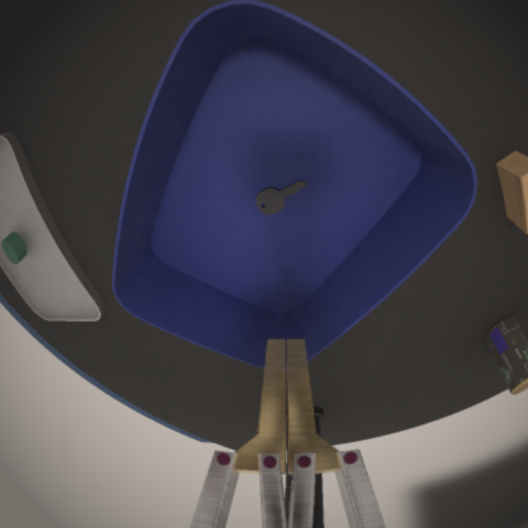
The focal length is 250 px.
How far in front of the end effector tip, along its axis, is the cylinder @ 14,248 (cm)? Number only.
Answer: 12.1
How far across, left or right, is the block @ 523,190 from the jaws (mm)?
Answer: right 210
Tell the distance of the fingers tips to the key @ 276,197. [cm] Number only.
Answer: 12.8
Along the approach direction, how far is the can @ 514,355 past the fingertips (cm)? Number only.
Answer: 5.1
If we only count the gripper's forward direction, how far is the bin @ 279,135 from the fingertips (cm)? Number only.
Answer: 12.9
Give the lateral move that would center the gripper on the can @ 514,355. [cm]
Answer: right 35.3
